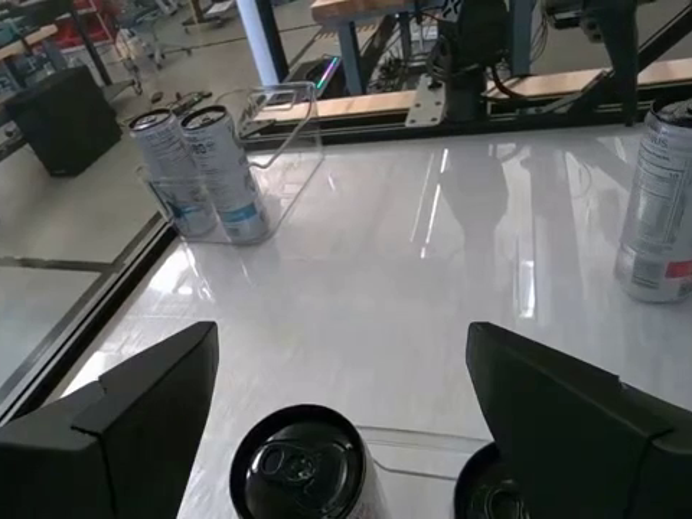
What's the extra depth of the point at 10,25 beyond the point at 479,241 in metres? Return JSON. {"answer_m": 2.601}
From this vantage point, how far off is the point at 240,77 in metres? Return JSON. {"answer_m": 3.585}
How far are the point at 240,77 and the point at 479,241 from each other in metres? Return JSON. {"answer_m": 3.525}
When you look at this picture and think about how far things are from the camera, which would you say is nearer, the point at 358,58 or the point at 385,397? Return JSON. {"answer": "point at 385,397"}
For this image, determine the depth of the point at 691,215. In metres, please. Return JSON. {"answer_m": 0.328}
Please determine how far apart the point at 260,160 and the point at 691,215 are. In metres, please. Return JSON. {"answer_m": 0.576}
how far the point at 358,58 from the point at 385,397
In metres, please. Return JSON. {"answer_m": 1.620}
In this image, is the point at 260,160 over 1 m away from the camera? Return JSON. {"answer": false}
